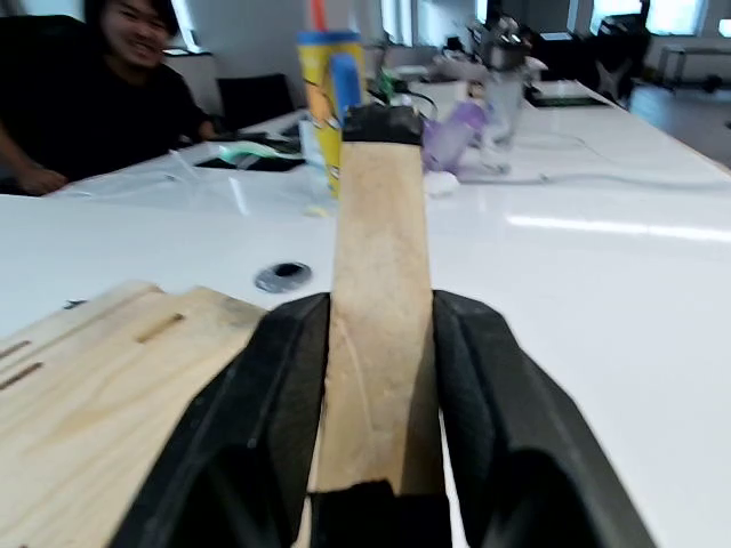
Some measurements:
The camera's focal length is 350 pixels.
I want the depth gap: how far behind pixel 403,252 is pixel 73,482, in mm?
64
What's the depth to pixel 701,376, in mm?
221
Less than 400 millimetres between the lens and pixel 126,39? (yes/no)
No
